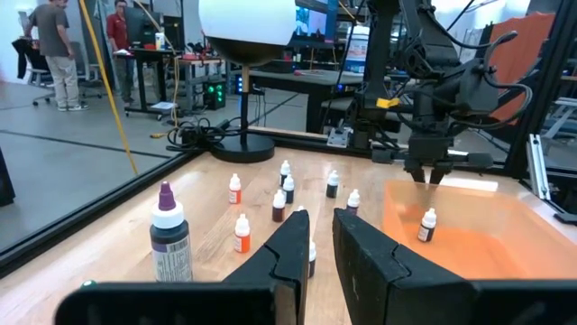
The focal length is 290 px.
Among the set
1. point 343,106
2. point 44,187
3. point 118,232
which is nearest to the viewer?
point 118,232

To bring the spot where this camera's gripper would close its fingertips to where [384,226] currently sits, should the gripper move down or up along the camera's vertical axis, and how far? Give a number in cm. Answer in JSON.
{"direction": "down", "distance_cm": 6.3}

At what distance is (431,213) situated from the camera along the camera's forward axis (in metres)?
0.40

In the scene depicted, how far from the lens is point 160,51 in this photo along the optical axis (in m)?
3.89

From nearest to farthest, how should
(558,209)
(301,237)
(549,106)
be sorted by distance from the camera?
(301,237) → (558,209) → (549,106)

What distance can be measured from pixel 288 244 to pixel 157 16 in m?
4.93

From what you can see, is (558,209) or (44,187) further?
(44,187)

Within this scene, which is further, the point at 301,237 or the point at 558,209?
the point at 558,209

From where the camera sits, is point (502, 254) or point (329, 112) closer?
point (502, 254)

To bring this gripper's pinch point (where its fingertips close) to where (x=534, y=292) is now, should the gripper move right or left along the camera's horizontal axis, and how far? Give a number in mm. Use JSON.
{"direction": "right", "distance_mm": 19}

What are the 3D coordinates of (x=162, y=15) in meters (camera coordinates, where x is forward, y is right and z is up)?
(4.087, -1.813, 2.116)

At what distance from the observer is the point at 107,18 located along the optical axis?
12.296 feet

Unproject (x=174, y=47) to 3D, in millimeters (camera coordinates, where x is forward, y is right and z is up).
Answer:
(4218, -1695, 1719)

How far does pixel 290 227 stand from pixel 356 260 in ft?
0.07

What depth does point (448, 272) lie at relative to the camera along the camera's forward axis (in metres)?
0.06

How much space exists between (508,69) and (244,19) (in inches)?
139.24

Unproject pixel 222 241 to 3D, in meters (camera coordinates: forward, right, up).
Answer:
(0.382, -0.090, -0.099)

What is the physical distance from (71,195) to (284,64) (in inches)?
76.47

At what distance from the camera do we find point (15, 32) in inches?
179.40

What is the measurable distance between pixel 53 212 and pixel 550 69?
8.436ft

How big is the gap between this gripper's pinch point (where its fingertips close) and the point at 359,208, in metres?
0.40

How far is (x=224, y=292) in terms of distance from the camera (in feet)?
0.12

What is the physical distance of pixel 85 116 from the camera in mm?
4304

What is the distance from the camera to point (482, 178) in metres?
0.67

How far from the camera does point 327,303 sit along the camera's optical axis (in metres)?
0.30

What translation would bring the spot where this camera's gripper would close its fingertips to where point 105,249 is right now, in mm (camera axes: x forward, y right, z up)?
(242, -235, -83)

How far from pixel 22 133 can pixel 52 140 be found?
1.765ft
